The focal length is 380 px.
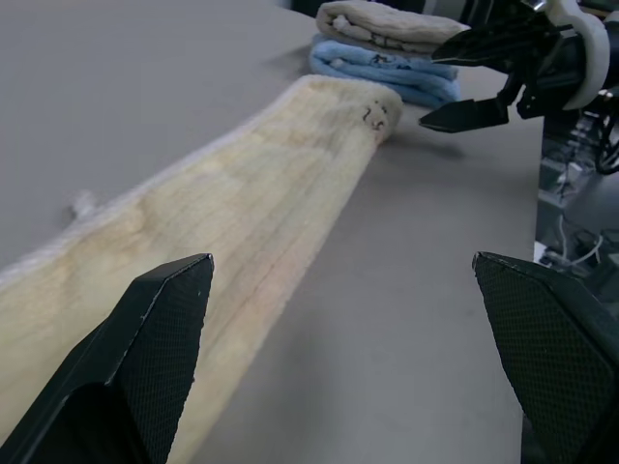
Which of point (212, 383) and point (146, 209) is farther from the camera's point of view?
point (146, 209)

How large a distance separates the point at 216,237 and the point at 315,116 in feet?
0.543

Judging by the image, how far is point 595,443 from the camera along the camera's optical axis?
6.0 cm

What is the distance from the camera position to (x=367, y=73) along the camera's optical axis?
413mm

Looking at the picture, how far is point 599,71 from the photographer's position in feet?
0.836

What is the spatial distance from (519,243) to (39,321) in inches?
10.59

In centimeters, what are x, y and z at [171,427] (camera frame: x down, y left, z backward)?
(3.8, 2.7, -7.3)

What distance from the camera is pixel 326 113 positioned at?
315mm

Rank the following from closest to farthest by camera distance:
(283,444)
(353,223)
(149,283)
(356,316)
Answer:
1. (149,283)
2. (283,444)
3. (356,316)
4. (353,223)

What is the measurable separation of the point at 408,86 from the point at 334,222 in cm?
26.4

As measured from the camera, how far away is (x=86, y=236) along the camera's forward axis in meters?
0.189

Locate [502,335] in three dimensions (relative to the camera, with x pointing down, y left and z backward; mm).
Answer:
(24, -45, -89)

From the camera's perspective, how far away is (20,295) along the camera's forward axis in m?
0.157

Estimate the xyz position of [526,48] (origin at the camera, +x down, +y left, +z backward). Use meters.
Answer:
(-0.132, -0.154, -0.267)

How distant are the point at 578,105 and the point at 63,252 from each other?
0.343 m

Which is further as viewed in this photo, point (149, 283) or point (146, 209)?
point (146, 209)

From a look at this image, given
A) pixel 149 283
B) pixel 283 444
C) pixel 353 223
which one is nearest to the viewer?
pixel 149 283

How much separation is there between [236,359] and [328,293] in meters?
0.058

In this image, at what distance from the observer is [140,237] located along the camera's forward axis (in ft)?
0.616

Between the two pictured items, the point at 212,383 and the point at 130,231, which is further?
the point at 130,231

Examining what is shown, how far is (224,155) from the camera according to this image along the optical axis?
0.261m

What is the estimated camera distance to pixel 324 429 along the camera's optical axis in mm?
142

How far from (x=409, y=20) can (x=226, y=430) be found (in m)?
0.430
